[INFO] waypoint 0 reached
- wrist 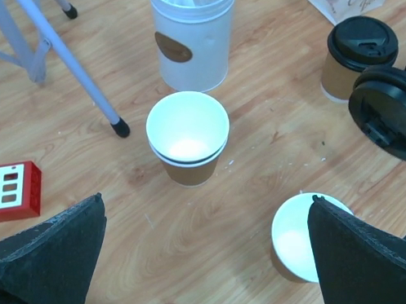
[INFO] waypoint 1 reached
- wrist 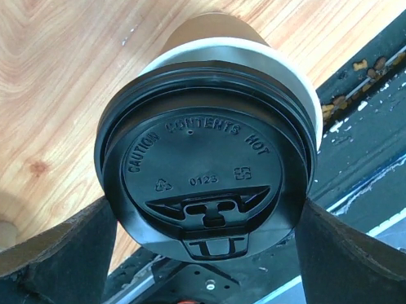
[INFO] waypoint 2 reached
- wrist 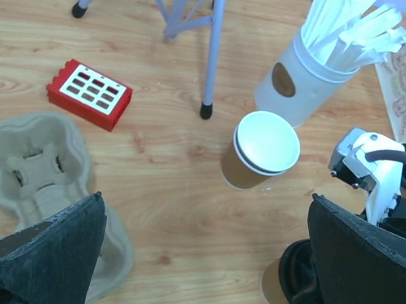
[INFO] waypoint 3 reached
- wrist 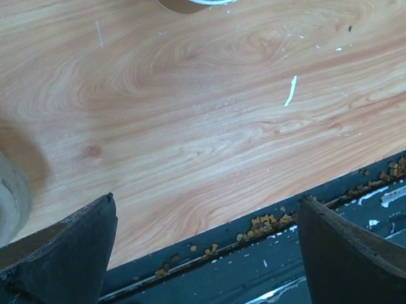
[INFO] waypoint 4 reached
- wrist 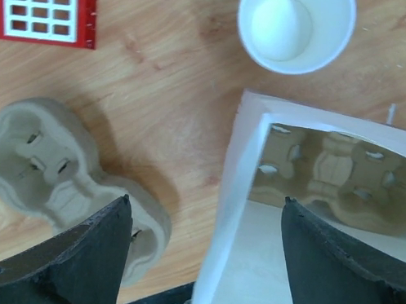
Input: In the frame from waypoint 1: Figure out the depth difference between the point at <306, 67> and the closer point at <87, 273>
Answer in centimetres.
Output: 12.9
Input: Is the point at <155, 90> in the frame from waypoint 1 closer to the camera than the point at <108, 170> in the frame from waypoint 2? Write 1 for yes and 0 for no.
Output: 1
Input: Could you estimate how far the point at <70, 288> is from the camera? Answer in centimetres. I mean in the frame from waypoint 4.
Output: 7.9
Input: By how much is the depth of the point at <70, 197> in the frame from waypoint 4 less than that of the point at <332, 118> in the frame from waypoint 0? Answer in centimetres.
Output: 16.1
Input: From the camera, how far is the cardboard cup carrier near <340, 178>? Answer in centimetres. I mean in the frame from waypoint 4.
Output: 35.7
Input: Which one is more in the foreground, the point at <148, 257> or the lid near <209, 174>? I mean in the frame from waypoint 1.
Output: lid near <209, 174>
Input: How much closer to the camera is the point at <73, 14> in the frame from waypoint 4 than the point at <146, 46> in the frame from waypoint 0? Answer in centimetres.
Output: 22.2
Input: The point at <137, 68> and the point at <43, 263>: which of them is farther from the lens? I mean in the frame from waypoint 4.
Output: point at <137, 68>
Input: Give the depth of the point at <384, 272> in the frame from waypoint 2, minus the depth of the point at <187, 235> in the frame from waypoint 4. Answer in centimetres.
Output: -34.6
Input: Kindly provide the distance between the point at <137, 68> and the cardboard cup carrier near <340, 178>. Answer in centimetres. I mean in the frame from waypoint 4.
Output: 24.6
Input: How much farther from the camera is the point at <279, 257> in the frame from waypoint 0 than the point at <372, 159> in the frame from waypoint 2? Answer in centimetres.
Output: 7.1
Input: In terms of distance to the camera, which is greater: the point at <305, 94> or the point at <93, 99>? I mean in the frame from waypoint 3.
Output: point at <305, 94>
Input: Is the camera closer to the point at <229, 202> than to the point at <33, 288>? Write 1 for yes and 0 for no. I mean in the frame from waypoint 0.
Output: 0
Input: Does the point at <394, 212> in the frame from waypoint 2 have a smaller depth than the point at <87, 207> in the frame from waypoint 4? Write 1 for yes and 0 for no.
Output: 1
